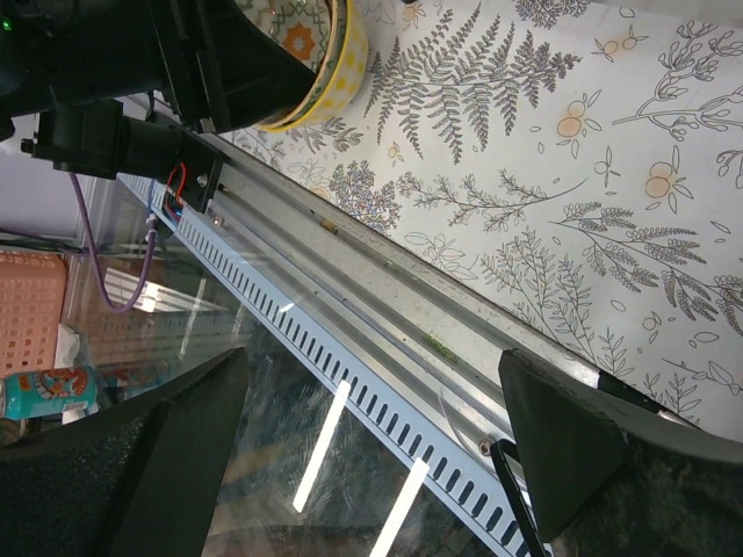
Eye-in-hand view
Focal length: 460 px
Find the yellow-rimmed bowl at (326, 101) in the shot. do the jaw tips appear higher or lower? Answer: Lower
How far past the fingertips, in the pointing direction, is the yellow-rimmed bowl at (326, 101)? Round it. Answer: Approx. 21 centimeters
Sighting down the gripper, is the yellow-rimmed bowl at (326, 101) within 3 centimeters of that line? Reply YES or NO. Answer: NO
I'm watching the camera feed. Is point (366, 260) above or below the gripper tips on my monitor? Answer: Above
